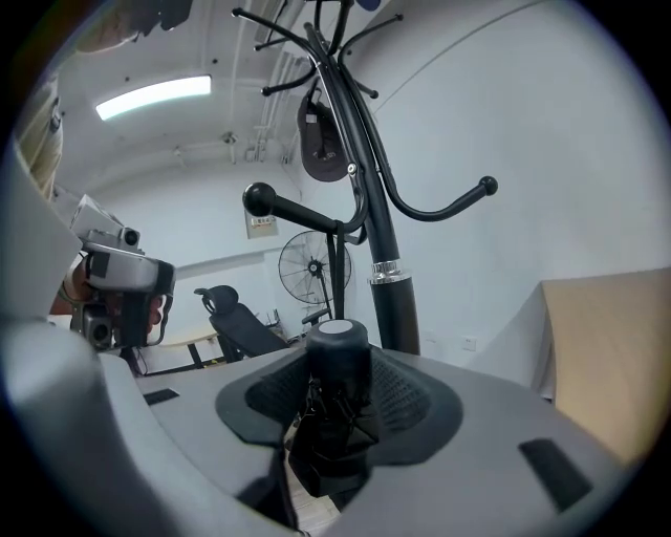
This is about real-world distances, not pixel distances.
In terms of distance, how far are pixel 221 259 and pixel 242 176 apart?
1425 millimetres

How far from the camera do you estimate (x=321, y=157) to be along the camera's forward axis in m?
0.369

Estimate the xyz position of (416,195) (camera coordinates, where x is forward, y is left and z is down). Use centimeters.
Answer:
(94.9, -52.7, -50.0)

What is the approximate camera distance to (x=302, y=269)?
1.807 m

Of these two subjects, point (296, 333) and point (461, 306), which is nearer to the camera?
point (461, 306)

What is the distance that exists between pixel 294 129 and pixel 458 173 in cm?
253.7

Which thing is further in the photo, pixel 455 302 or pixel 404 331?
pixel 455 302

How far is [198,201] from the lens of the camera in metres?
1.858

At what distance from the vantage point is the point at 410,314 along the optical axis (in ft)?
0.537

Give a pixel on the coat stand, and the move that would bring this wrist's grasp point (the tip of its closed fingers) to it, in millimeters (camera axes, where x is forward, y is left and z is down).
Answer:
(383, 262), offset (61, -55, -61)

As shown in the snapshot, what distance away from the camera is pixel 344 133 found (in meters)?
0.164

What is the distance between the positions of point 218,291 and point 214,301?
129mm

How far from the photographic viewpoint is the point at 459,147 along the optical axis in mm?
634

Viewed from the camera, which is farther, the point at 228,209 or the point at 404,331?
the point at 228,209

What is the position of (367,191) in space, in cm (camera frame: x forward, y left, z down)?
(16.1, -3.2, -8.6)

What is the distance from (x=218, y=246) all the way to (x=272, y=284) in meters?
0.977

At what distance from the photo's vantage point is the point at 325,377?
98 mm

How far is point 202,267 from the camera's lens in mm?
1888

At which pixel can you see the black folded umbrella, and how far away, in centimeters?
[339,363], 9.7 centimeters
